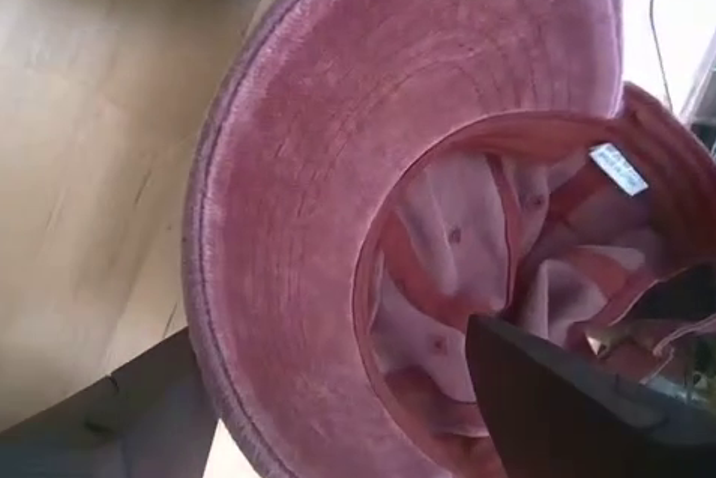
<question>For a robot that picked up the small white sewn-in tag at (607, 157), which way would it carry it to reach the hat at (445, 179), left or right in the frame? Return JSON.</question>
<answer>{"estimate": "left"}</answer>
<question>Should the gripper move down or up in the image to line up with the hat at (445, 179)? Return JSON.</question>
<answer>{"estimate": "up"}</answer>
